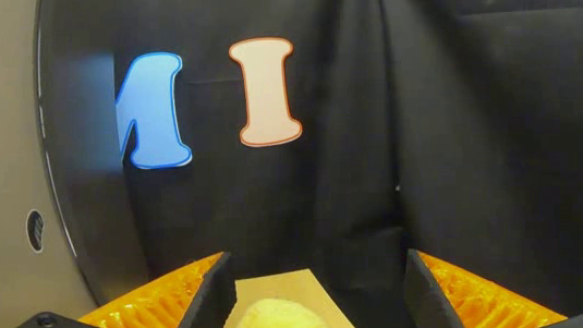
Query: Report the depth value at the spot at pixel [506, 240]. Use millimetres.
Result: 676 mm.
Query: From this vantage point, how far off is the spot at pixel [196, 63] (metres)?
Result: 0.797 m.
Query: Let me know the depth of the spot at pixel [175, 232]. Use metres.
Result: 0.829 m.
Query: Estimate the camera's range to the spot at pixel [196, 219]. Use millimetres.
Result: 843 mm.
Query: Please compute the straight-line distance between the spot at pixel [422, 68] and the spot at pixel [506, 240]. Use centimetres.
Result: 51.4 cm.
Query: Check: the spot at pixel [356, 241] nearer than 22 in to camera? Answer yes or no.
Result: No.
